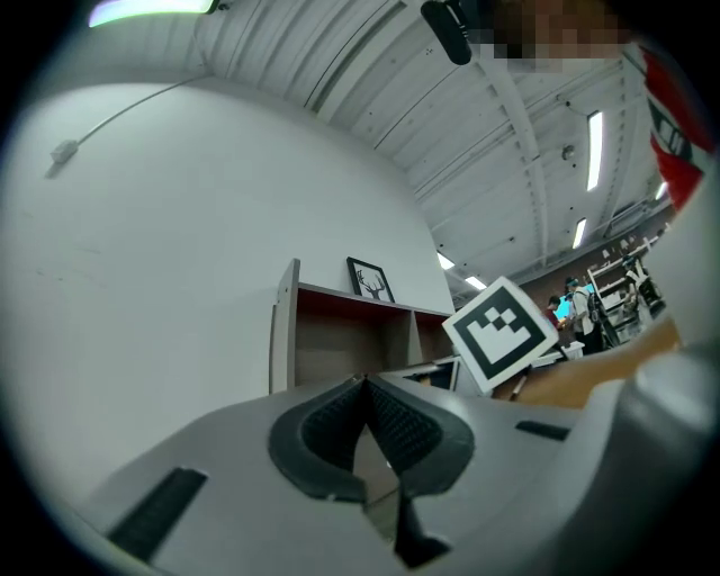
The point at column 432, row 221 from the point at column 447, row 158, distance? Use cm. 96.0 centimeters
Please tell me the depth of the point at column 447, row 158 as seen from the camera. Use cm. 141.4 centimeters
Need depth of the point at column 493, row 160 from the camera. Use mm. 1353 millimeters
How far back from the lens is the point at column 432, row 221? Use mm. 2280 millimeters
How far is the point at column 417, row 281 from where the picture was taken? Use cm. 80.1 centimeters
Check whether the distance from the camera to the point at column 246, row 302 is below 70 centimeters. yes
